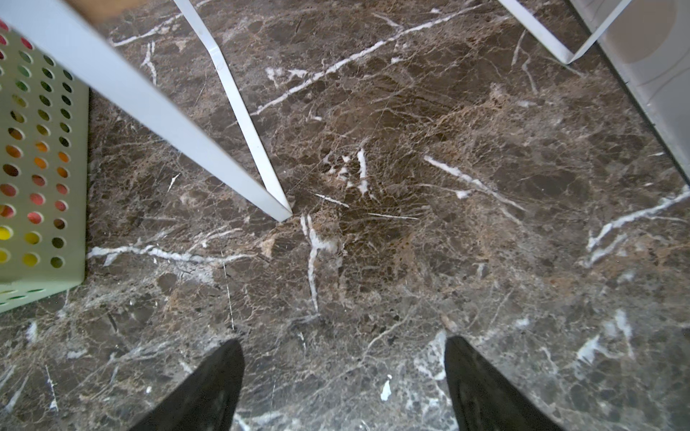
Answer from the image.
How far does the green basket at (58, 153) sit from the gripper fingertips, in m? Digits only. 0.288
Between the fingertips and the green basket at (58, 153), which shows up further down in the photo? the fingertips
